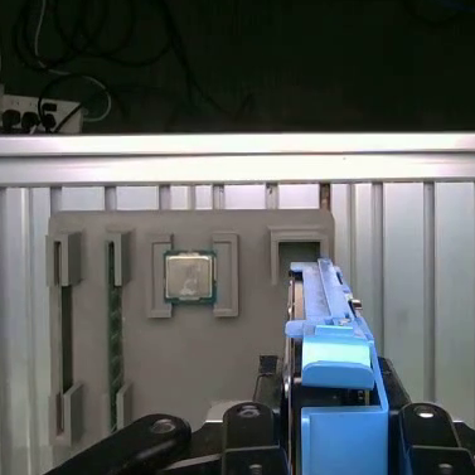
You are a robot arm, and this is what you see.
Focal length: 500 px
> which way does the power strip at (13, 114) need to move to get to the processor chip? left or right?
right
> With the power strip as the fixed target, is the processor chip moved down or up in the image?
up
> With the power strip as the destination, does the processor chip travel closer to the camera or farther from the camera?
farther
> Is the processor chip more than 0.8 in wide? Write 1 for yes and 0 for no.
1
